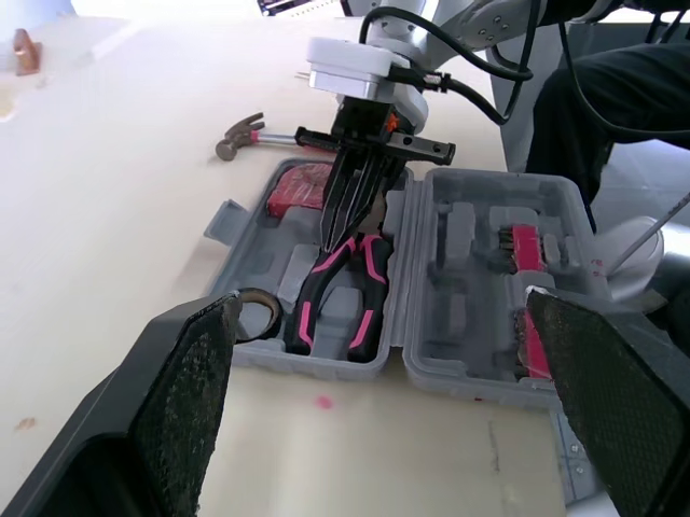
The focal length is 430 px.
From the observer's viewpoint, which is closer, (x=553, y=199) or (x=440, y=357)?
(x=440, y=357)

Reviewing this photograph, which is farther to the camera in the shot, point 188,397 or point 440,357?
point 440,357

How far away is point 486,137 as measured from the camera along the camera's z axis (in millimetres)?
413

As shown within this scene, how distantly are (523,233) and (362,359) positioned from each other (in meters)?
0.145

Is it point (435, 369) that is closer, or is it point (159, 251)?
point (435, 369)

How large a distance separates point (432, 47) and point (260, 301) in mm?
207

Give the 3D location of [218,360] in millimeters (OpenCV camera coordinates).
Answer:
(-26, 21, 86)

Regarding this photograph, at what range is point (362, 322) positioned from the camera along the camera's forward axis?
0.810 feet

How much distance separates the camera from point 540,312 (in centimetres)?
10.0

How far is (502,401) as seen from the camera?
0.214m

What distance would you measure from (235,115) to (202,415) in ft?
1.489

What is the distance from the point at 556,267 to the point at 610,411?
0.729 ft

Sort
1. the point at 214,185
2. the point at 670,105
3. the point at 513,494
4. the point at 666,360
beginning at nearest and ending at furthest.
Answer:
the point at 666,360
the point at 513,494
the point at 214,185
the point at 670,105

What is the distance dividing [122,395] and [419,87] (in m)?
0.245

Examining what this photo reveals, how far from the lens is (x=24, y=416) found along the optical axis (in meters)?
0.235

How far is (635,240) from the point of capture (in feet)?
1.316

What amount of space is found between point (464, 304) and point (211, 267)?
17.4 cm

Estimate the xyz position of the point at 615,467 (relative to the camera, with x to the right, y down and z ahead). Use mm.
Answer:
(45, 36, 72)

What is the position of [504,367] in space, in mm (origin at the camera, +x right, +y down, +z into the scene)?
(85, 59, 229)

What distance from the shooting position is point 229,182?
38.5 centimetres

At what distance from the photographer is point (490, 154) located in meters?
0.392

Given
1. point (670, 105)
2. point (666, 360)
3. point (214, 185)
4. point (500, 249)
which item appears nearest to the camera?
point (666, 360)

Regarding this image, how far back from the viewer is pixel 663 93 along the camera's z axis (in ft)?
3.005
